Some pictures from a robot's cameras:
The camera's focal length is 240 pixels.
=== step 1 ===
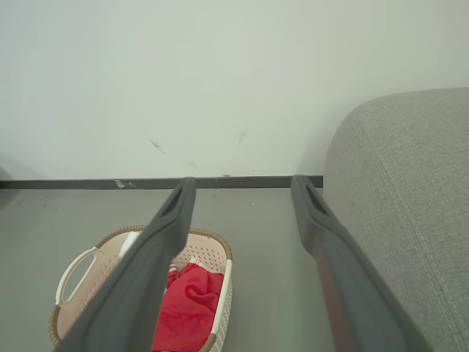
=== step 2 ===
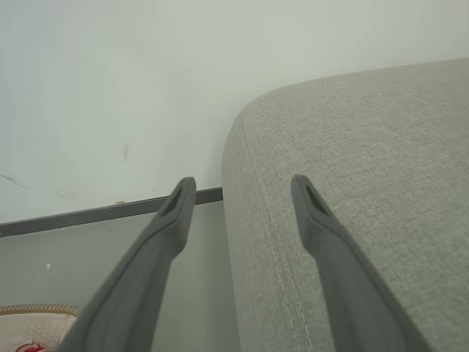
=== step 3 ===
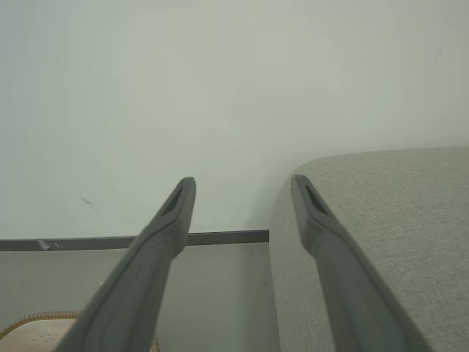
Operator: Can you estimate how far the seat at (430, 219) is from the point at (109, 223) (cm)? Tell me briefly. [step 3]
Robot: About 68.0 cm, straight-line.
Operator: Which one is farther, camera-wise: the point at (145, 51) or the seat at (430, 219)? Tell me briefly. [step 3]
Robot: The farther one is the point at (145, 51).
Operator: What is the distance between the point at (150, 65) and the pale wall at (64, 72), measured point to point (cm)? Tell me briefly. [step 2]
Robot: About 13.5 cm, straight-line.
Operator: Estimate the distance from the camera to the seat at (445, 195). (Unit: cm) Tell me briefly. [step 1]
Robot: Close to 22.2 cm.
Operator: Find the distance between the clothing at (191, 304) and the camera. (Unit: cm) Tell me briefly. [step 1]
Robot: Maybe 43.7 cm.
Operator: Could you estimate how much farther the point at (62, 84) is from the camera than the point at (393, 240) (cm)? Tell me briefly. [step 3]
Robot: Something like 21.3 cm.
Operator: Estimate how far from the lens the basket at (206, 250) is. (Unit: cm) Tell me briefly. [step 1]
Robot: Approximately 50.2 cm.
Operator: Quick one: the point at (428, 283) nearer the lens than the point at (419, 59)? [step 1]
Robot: Yes
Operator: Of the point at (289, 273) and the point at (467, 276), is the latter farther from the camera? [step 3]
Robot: No
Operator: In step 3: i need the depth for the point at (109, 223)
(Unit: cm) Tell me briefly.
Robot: Somewhere near 64.9 cm.
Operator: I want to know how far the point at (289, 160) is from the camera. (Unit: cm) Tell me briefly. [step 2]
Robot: Its depth is about 19.5 cm.
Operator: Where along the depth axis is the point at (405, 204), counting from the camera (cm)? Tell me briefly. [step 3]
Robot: 26.0 cm.
